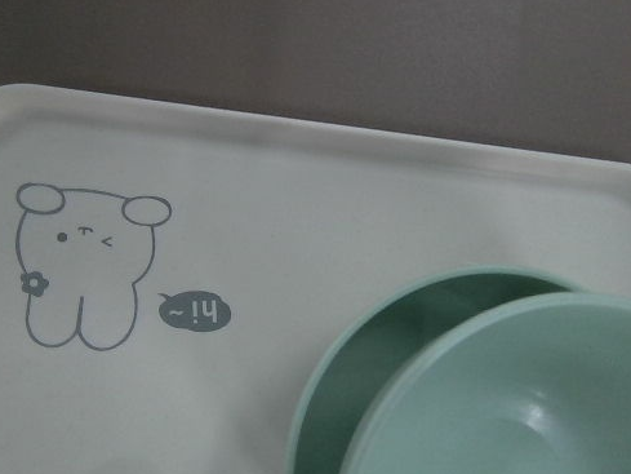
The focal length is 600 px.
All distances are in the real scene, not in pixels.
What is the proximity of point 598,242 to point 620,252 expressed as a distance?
0.43 inches

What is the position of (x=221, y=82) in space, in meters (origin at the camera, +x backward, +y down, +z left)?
(-0.245, -0.064, 0.039)

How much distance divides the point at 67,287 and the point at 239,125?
93mm

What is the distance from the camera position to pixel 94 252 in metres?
0.234

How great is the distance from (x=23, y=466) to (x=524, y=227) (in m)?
0.223

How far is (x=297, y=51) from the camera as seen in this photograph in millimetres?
250

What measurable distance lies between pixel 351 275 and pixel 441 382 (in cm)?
6.8

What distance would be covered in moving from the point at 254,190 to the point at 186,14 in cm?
7.7

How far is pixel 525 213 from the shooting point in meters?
0.259

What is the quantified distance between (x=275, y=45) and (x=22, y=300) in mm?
144

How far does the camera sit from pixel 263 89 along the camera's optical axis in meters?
0.247

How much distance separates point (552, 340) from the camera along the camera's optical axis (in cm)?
18.7

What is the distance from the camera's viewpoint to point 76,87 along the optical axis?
237 mm

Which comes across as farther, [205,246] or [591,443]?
[205,246]

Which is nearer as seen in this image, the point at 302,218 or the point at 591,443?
the point at 591,443

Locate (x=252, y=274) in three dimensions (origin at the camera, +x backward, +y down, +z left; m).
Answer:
(-0.242, 0.015, 0.026)

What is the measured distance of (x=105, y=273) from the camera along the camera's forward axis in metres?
0.234

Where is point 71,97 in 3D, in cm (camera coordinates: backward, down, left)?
(-23.2, -5.5, 9.5)

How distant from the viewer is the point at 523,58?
26.4 centimetres

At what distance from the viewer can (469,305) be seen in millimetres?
253
